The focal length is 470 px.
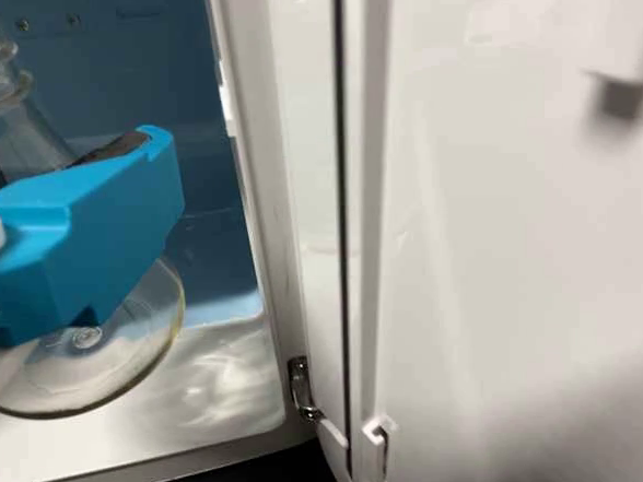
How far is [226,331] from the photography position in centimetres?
30.4

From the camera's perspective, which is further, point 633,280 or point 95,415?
point 95,415

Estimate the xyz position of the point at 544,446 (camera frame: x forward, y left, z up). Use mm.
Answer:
(114, -52, -48)

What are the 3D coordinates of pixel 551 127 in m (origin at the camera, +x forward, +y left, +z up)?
(0.081, -0.038, 0.019)

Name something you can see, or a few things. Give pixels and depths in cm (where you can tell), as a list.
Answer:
- incubator floor [218, 399]: 26.6 cm
- door [493, 251]: 10.2 cm
- flask [98, 362]

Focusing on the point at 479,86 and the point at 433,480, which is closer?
the point at 479,86

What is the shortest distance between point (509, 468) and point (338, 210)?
82mm

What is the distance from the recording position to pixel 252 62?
0.141 m

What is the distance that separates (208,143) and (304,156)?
0.864 ft

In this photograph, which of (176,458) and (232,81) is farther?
(176,458)

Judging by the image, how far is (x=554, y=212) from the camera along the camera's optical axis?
0.285ft

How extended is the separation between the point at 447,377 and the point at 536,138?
0.075 meters

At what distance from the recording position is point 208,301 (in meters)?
0.327

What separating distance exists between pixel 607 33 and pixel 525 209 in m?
0.033

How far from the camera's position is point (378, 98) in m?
0.109

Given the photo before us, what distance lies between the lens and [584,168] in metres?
0.079

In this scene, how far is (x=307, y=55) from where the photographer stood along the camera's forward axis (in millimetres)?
119

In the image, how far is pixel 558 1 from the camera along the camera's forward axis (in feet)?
0.239
